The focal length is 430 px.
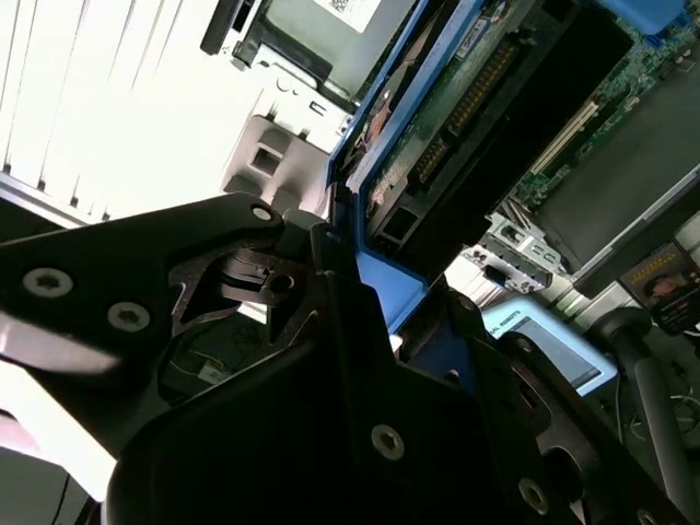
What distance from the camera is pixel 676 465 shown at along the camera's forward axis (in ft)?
1.572

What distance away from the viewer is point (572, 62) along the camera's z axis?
101mm

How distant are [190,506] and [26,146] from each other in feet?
1.893

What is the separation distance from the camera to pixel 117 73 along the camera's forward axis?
442mm

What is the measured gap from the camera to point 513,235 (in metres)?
0.337

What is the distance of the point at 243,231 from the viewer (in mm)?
100

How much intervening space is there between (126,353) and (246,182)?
44.9 cm

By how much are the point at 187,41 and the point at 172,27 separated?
1.7 centimetres

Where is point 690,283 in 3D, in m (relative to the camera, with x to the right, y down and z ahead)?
(0.441, 0.030, 0.551)

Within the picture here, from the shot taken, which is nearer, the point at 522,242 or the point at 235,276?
the point at 235,276

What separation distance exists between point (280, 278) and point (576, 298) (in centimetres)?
57.1

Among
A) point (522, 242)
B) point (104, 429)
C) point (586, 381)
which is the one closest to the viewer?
point (104, 429)

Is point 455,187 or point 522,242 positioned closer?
point 455,187

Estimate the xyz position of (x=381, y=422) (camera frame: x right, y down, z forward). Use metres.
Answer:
(0.005, 0.026, 0.070)

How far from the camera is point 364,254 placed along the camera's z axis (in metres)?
0.125

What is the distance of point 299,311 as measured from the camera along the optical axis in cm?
10.2

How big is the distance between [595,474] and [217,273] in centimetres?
9.6

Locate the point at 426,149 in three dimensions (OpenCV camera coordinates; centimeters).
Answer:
(2.2, -3.1, 12.2)

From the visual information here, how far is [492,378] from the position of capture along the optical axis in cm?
9.5

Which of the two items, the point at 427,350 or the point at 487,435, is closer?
the point at 487,435

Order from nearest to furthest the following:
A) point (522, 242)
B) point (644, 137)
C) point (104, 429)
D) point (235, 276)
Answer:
point (104, 429)
point (235, 276)
point (522, 242)
point (644, 137)

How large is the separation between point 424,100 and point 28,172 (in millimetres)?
542

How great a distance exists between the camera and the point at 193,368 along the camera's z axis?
178.0 cm
